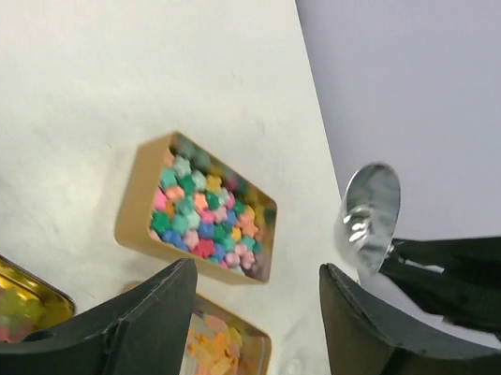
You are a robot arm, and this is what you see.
What's the horizontal offset of the scoop at <372, 213> from the tool tip in this view? (in centimeters) Answer in a sentence.
Answer:
Measured sideways from the fingers, the position of the scoop at <372, 213> is 7.3 cm right.
Tell me how much farther the gripper must advance to line up with the scoop at <372, 213>. (in centimeters) Answer in a sentence.
Answer:
The scoop at <372, 213> lies ahead of the gripper tips, along the gripper axis, by 8.4 cm.
